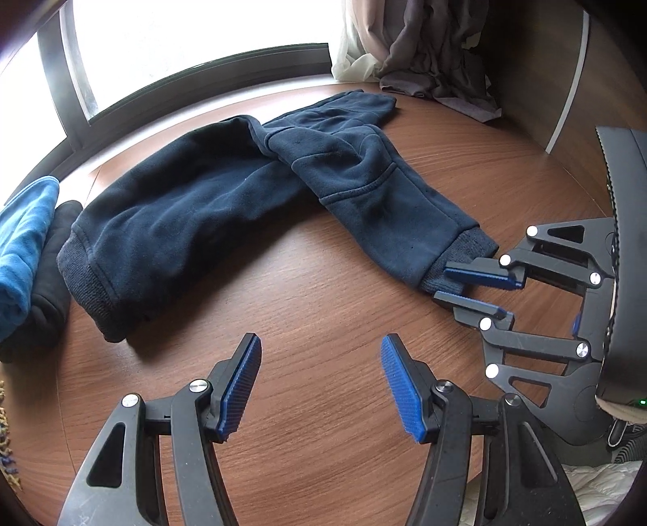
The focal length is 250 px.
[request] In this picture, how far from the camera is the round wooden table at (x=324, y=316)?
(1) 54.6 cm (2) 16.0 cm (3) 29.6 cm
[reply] (2) 16.0 cm
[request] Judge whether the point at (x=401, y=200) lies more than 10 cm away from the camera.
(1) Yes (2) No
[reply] (1) Yes
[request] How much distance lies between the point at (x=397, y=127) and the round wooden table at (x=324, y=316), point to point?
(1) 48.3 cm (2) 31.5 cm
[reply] (2) 31.5 cm
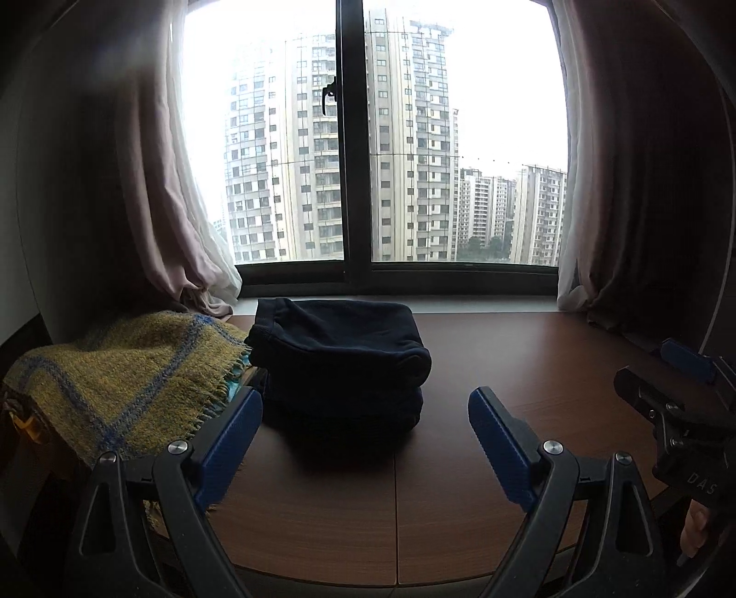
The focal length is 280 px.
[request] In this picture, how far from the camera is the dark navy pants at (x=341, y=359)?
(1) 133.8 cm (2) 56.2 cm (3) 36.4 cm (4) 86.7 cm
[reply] (3) 36.4 cm
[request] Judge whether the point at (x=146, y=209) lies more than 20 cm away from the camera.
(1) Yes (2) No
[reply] (1) Yes
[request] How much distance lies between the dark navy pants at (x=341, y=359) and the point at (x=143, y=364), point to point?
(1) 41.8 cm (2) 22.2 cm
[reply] (1) 41.8 cm
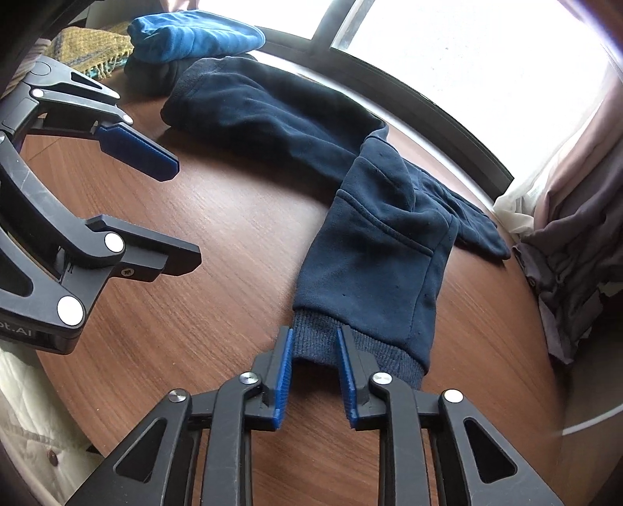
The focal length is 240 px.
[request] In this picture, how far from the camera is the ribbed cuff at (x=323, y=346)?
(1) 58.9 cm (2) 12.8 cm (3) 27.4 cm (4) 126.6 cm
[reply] (2) 12.8 cm
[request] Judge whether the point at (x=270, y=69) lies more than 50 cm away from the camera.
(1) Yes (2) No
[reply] (2) No
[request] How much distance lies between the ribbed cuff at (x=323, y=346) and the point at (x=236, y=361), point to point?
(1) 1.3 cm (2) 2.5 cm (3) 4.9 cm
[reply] (3) 4.9 cm
